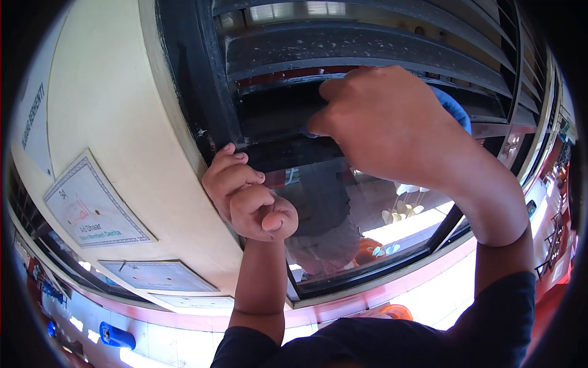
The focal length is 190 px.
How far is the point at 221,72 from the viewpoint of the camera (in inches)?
5.98

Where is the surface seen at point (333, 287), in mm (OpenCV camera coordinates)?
(170, 445, 746)

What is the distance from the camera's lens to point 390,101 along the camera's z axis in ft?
0.346

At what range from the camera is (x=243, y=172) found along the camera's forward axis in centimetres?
15.5

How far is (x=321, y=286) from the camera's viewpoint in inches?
29.30

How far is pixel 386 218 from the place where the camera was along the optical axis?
57.0 centimetres

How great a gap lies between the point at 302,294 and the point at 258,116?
748 millimetres

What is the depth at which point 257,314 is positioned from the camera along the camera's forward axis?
265 millimetres

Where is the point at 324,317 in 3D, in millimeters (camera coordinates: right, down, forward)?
(314, 1373, 1632)

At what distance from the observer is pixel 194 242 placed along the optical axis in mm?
249

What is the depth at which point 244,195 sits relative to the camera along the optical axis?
0.480ft

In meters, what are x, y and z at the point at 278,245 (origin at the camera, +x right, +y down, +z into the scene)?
(-0.023, 0.082, 0.257)

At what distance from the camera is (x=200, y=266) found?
0.309m
